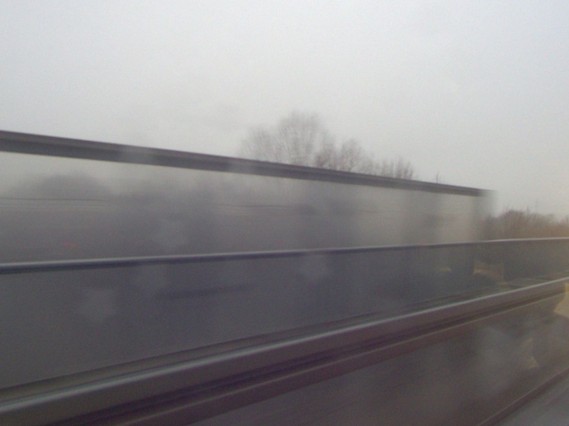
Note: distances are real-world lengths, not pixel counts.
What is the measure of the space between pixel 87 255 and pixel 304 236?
2343mm

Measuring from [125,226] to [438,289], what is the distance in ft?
15.3

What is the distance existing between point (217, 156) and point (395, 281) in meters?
2.87

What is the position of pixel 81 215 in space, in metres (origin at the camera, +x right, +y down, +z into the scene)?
(-1.47, 0.02, 3.35)

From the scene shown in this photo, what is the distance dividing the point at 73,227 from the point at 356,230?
3.26m

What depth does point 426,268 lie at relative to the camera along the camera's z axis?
6.59 metres

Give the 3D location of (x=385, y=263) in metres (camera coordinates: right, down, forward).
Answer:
(1.23, 0.59, 5.89)

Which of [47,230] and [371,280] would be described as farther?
[371,280]

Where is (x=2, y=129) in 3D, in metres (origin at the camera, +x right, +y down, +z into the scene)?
(-1.82, -0.52, 2.97)

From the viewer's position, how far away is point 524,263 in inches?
357

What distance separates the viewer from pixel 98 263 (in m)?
3.21

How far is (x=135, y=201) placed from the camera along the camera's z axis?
365 centimetres

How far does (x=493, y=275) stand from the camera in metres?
8.02

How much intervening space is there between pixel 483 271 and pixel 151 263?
620 centimetres

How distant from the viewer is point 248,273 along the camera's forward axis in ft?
14.3

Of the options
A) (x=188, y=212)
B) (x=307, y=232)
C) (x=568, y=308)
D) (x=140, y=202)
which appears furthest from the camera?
(x=568, y=308)

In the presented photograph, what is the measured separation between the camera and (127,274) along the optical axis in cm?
356

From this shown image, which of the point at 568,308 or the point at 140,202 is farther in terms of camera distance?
the point at 568,308

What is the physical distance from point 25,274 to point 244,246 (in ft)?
6.20

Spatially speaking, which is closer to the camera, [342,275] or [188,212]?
[188,212]

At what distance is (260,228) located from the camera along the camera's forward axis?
179 inches

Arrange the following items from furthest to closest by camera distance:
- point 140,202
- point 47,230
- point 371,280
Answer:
point 371,280
point 140,202
point 47,230

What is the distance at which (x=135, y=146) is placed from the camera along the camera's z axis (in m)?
3.67
